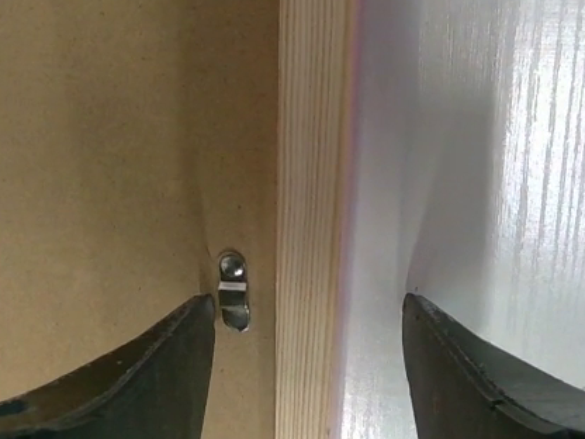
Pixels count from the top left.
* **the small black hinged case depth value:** Not in view.
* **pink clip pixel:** Not in the image.
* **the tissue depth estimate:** Not in frame.
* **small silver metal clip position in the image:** 232,289
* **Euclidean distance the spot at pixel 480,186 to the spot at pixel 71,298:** 12.2 centimeters.
